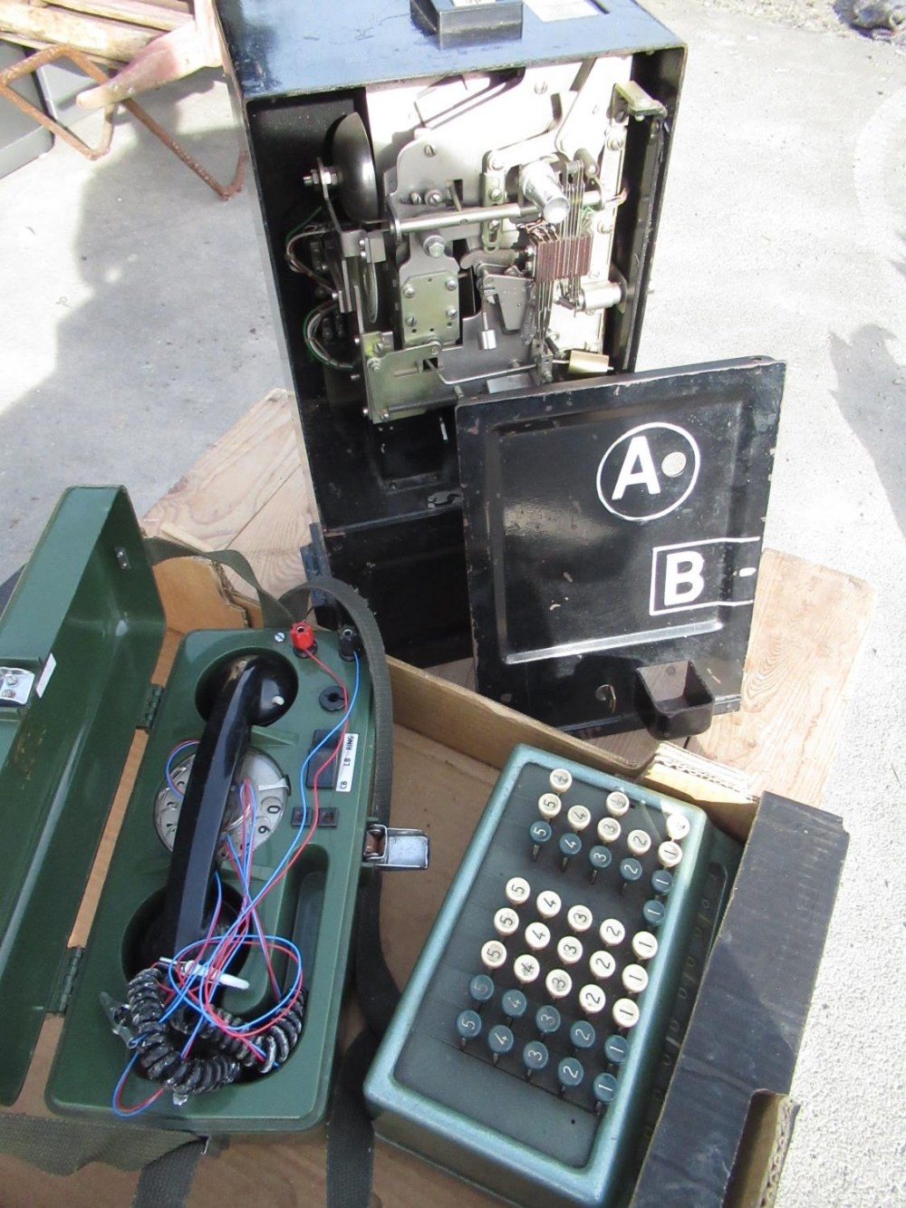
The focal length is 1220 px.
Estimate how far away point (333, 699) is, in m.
0.875
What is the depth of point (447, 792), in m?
0.976
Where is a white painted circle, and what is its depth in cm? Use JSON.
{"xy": [669, 456], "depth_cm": 87.5}
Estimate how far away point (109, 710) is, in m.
0.853
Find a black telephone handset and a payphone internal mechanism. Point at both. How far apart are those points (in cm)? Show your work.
Black telephone handset: pixel (214, 784), depth ≈ 80.2 cm
Payphone internal mechanism: pixel (470, 232), depth ≈ 84.9 cm
Difference across the image ≈ 41.2 cm
Depth difference = 84.9 − 80.2 = 4.7 cm
Distance = √(difference across the image² + depth difference²) = √(41.2² + 4.7²) = 41.5 cm
